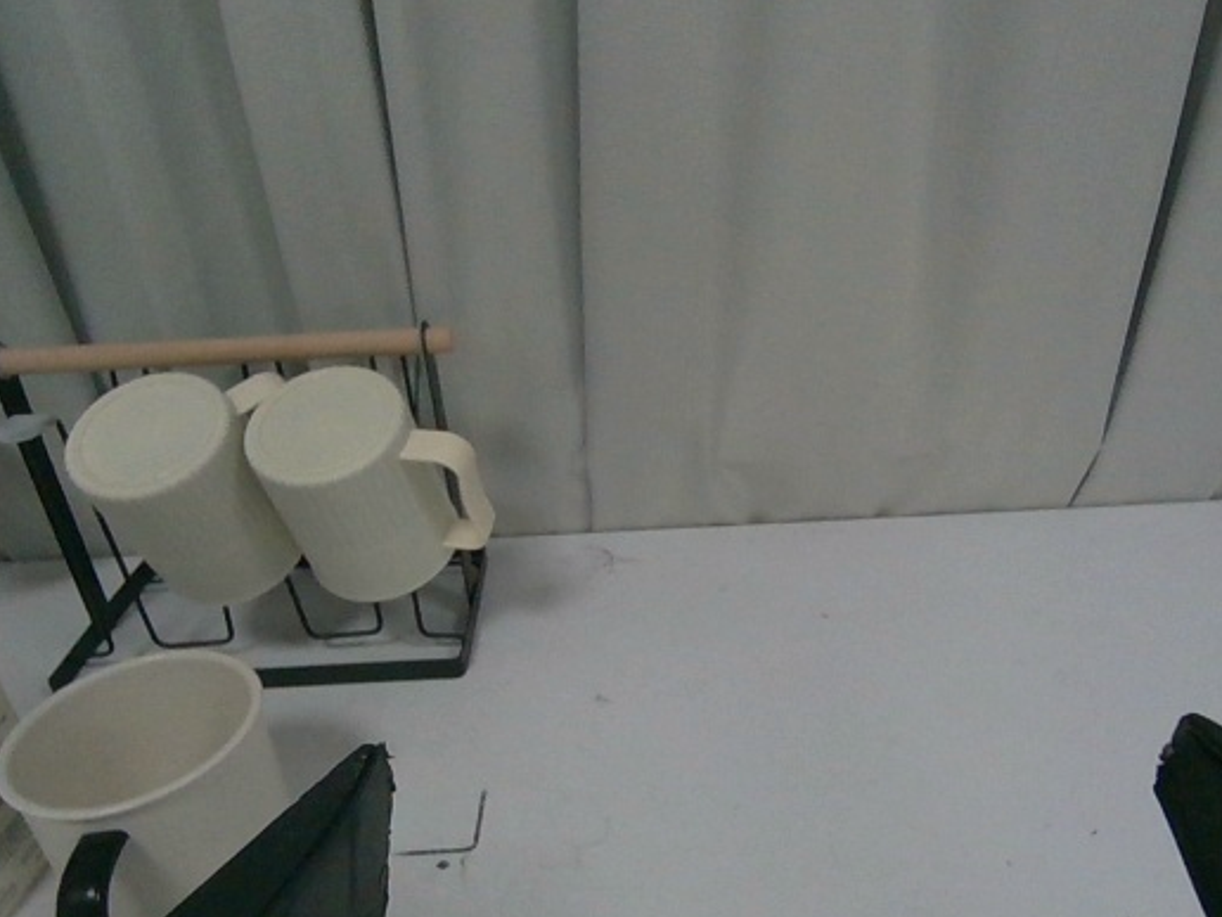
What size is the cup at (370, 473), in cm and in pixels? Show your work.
True size: about 11.7 cm
Edges: (311, 373), (432, 576)
Apparent size = sqrt((432 - 311)^2 + (576 - 373)^2) = 236 px
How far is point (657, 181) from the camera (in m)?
0.49
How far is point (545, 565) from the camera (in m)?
0.62
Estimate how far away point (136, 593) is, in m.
0.55
